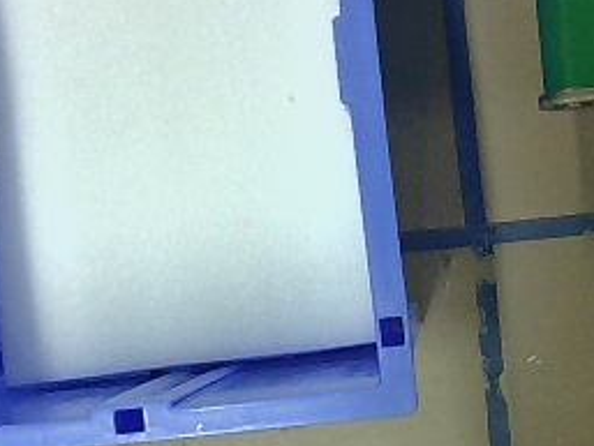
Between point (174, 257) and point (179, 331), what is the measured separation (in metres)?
0.03

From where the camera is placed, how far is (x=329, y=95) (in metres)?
0.48

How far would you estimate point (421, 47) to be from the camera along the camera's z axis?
1.662ft

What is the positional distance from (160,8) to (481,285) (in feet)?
0.63

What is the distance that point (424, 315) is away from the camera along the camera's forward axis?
503mm

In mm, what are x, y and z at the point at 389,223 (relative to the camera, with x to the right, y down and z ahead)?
(33, 0, 377)

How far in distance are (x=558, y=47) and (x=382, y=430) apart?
0.645 feet

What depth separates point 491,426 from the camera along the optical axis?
497 mm

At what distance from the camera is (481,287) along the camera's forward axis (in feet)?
1.64

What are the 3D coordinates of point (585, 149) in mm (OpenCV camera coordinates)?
(135, -35, 495)

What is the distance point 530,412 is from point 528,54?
16.8 centimetres

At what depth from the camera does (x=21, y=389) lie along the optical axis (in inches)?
19.48

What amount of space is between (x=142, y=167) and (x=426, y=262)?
0.14 metres

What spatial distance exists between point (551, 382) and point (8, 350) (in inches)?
9.89

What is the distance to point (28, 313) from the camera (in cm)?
49.7

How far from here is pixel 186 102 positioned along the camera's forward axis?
1.621ft

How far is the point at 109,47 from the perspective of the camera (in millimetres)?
501

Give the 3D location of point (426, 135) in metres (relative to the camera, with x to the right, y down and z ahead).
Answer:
(0.061, -0.041, 0.505)
